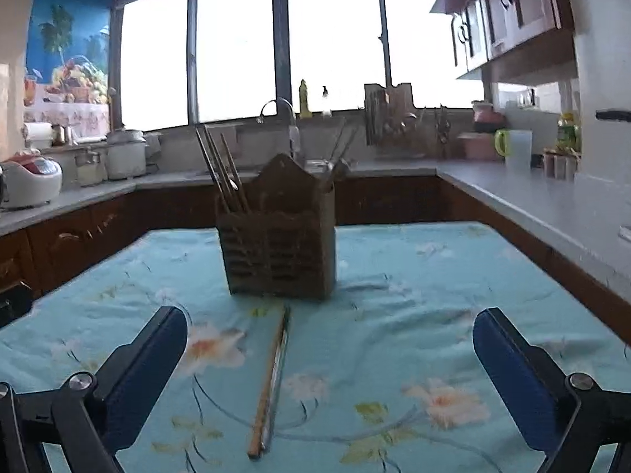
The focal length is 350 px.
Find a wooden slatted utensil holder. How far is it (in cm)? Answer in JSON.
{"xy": [279, 247], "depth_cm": 42.5}
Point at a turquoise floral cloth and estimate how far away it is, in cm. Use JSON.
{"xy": [396, 446], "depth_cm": 19.3}
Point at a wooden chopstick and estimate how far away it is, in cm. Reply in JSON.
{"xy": [260, 439], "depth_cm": 20.4}
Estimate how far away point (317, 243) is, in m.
0.411
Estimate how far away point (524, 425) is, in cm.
6.4
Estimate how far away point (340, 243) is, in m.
0.641
